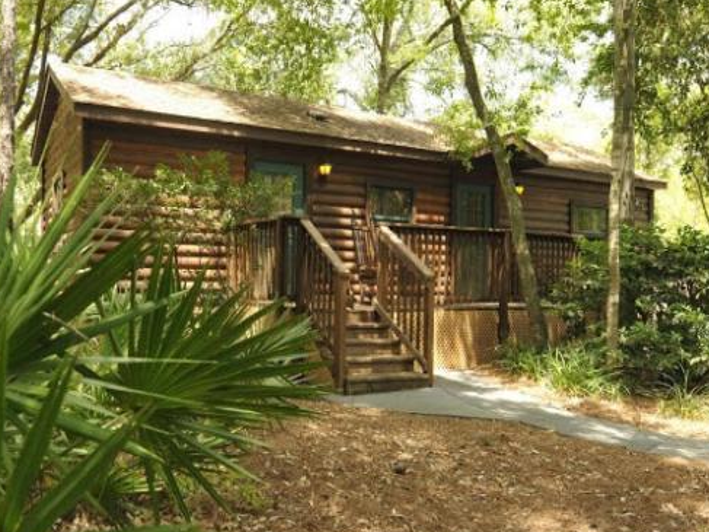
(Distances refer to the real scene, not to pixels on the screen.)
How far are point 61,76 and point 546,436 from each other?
9.72m

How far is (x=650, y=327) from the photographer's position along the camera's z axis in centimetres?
881

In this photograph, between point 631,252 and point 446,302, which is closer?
point 631,252

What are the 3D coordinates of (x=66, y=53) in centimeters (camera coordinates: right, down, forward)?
(-1029, -759, 2204)

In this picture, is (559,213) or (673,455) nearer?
(673,455)

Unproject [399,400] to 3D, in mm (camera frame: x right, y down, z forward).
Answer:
(535, 1625, 8023)

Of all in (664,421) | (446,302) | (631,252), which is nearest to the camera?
(664,421)

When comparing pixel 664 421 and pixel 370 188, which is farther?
pixel 370 188

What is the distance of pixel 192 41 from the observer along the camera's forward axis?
23.8 metres

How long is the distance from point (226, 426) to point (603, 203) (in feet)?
54.7

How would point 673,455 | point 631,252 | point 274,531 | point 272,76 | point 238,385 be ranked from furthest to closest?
point 272,76 → point 631,252 → point 673,455 → point 274,531 → point 238,385

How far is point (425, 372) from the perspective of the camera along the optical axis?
9063 mm

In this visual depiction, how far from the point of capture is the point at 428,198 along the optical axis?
46.4 ft

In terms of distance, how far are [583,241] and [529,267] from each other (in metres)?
0.93

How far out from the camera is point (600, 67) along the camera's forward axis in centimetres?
1276

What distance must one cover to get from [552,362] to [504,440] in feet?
10.5

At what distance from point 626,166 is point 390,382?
187 inches

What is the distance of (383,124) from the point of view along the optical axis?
14640 millimetres

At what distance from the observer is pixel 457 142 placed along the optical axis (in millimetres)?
10917

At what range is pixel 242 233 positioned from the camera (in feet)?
32.7

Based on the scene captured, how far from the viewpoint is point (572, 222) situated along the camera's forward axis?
56.7 feet

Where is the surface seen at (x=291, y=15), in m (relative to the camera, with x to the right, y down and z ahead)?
(-1.13, -4.50, 11.35)

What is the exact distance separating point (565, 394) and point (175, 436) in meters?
7.33
